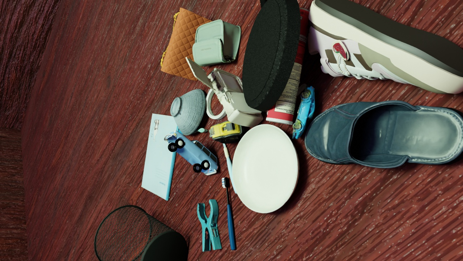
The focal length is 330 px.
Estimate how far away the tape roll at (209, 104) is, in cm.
86.3
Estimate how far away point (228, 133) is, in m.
0.75
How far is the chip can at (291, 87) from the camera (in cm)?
63.8
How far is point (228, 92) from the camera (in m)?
0.69
